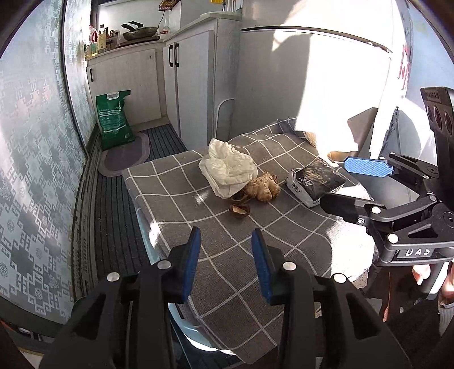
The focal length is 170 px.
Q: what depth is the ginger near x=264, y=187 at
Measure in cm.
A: approx. 19.4 cm
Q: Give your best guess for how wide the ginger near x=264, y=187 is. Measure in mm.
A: approx. 29 mm
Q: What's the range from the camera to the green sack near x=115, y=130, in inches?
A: approx. 40.0 in
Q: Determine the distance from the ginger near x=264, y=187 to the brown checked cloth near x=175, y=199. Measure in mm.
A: approx. 98 mm
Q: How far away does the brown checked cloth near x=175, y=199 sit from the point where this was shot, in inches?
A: approx. 7.1 in
